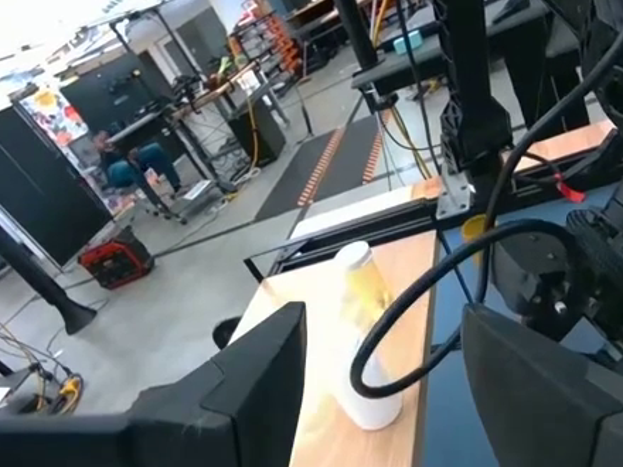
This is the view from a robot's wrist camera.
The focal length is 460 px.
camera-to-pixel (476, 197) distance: 0.63 metres
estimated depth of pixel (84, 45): 4.55 metres
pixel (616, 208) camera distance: 0.26 metres
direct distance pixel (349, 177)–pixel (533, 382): 3.19 metres
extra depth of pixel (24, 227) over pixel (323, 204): 1.09 metres
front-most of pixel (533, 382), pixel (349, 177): pixel (533, 382)
